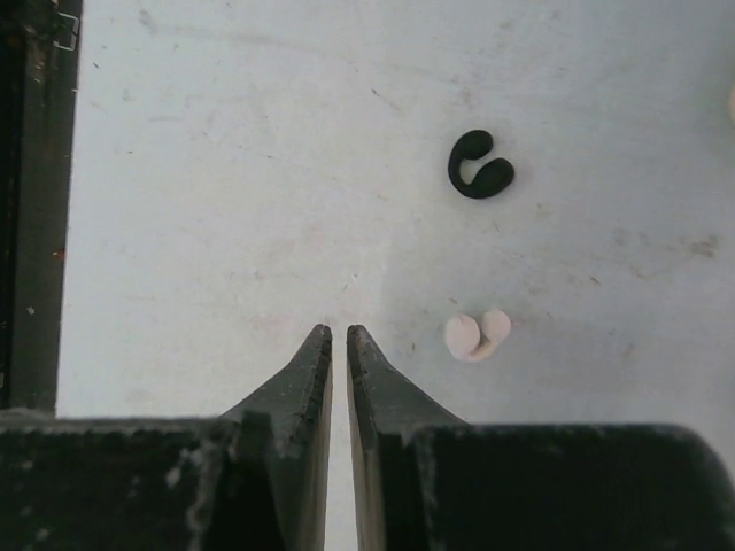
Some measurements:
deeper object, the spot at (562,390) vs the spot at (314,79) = The spot at (562,390)
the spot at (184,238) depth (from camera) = 193 millimetres
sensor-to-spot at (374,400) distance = 89 millimetres
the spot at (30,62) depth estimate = 180 millimetres
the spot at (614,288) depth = 221 millimetres
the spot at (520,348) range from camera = 220 millimetres
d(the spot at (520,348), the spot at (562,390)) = 29 millimetres
